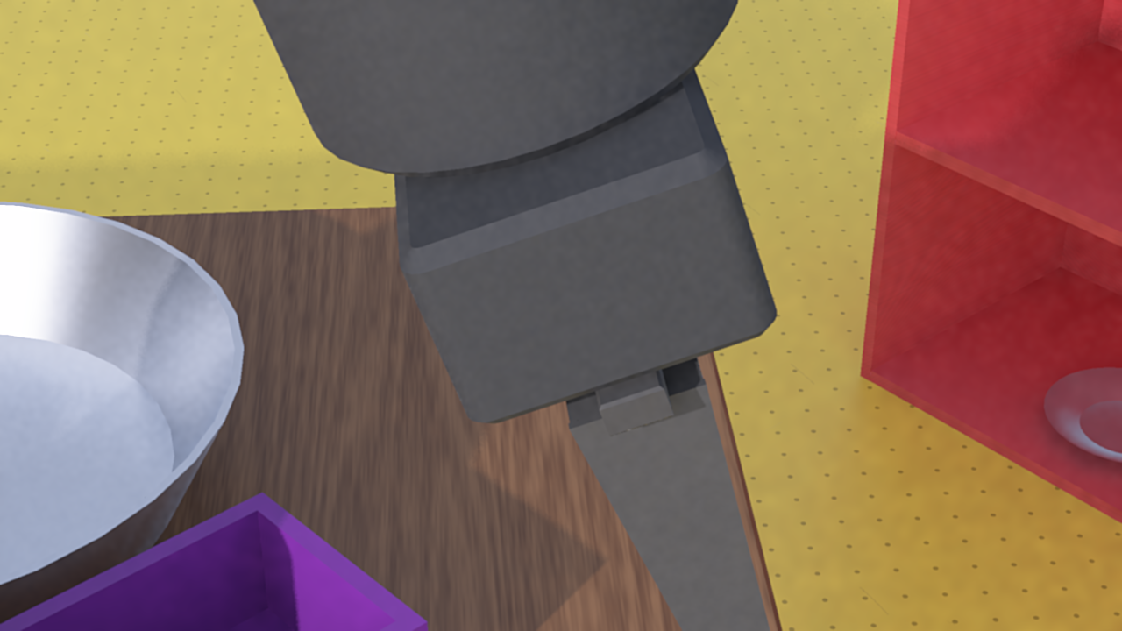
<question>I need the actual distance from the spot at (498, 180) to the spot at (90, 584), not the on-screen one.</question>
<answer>29.9 centimetres</answer>
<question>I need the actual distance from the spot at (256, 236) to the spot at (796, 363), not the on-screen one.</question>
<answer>113.2 centimetres</answer>
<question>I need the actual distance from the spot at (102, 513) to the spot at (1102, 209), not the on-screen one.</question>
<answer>112.4 centimetres</answer>
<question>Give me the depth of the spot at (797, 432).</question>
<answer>174.7 centimetres</answer>
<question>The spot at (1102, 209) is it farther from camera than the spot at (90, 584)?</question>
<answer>yes</answer>
